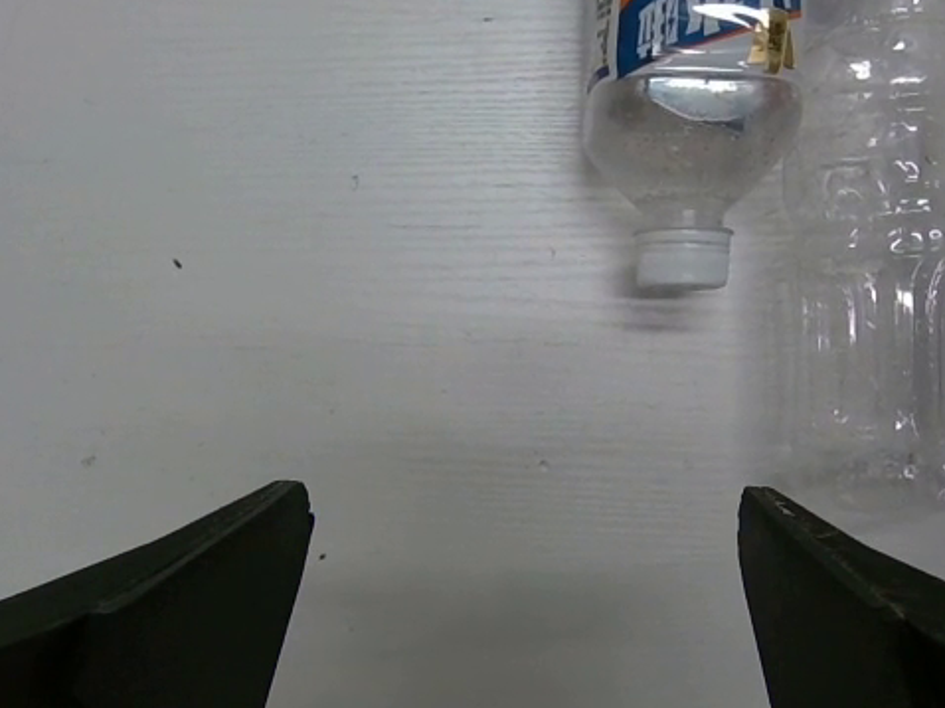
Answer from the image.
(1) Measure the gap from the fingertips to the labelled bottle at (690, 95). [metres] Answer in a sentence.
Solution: Distance from the claw tips to the labelled bottle at (690, 95) is estimated at 0.137 m.
